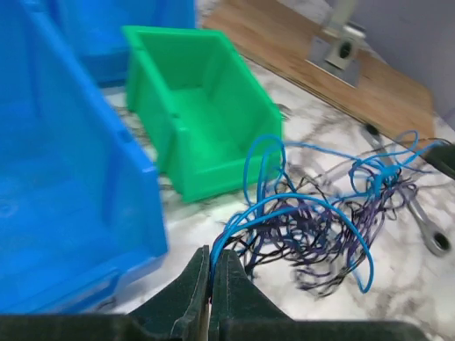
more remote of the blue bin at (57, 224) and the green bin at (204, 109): The green bin
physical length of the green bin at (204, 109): 18.5 cm
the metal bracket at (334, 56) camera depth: 57.5 cm
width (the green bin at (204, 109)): 12.8 cm
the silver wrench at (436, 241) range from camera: 45.5 cm
